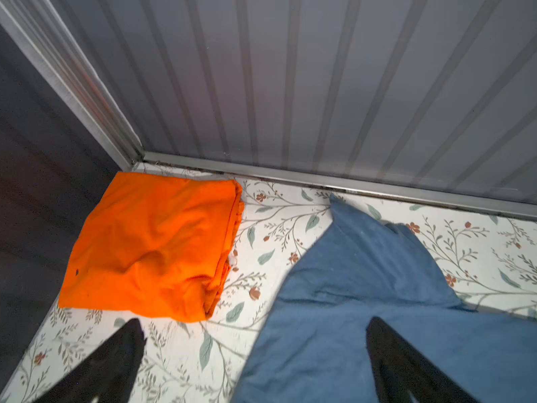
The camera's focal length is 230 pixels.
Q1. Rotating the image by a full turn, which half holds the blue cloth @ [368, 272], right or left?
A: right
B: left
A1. A

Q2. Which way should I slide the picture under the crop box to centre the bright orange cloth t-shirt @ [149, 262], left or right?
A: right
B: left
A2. A

